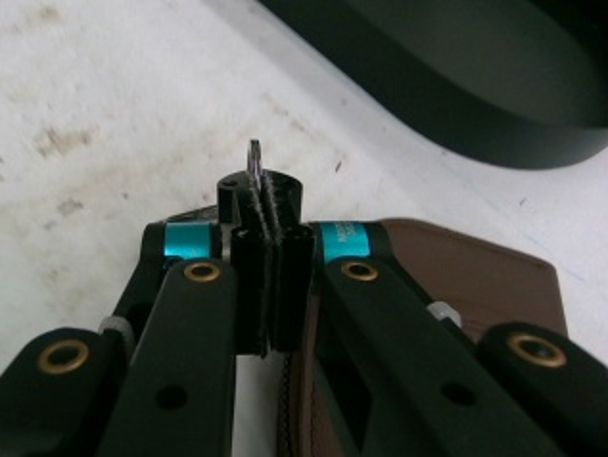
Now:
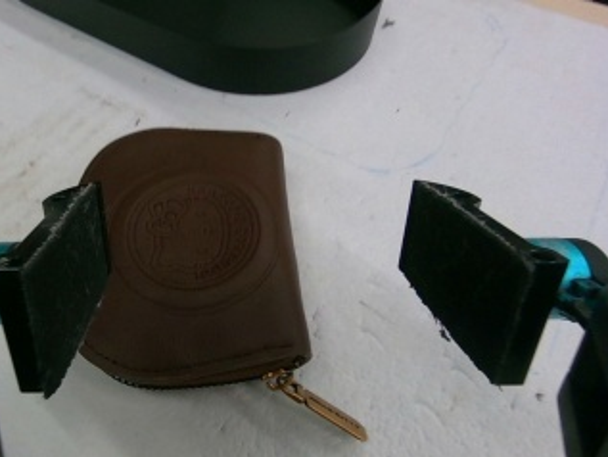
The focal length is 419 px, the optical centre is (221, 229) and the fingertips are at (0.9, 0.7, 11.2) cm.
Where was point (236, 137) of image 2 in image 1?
[517, 263]
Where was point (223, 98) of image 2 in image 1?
[442, 157]
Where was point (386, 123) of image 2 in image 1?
out of view
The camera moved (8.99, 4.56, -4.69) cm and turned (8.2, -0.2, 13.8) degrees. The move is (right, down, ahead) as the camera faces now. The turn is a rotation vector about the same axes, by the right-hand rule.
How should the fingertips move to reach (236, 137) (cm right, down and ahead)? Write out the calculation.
Match in image 1: (517, 263)
Lens distortion: small
Corrected for the turn = (517, 263) rotated by (-8.2, 0.2, -13.8) degrees = (529, 251)
Parallax in x = 529 - 236 = 293 px
Pixels from centre = 529 - 221 = 308 px
Depth = (focal length * move right - pixels from centre * move ahead) / parallax = (419 * 8.99 - 308 * (-4.69)) / 293 = (3766.81 - (-1444.52)) / 293 = 5211.33 / 293 = 17.8 cm
Right of the camera = (x - centre x) * depth / focal length = (236 - 221) * 17.8 / 419 = 0.6 cm
Down from the camera = (y - centre y) * depth / focal length = (137 - 229) * 17.8 / 419 = -3.9 cm
Offset = (right, down, depth) - fingertips = (0.6, -3.9, 17.8) - (0.9, 0.7, 11.2) = (-0.3, -4.6, 6.6) cm
Would the fingertips close on that exact spot? no
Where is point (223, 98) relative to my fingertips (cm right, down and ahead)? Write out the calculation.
Match in image 1: (442, 157)
Lens distortion: small
Corrected for the turn = (442, 157) rotated by (-8.2, 0.2, -13.8) degrees = (423, 168)
Parallax in x = 423 - 223 = 200 px
Pixels from centre = 423 - 221 = 202 px
Depth = (focal length * move right - pixels from centre * move ahead) / parallax = (419 * 8.99 - 202 * (-4.69)) / 200 = (3766.81 - (-947.38)) / 200 = 4714.19 / 200 = 23.6 cm
Right of the camera = (x - centre x) * depth / focal length = (223 - 221) * 23.6 / 419 = 0.1 cm
Down from the camera = (y - centre y) * depth / focal length = (98 - 229) * 23.6 / 419 = -7.4 cm
Offset = (right, down, depth) - fingertips = (0.1, -7.4, 23.6) - (0.9, 0.7, 11.2) = (-0.8, -8.1, 12.4) cm
Would the fingertips close on that exact spot? no
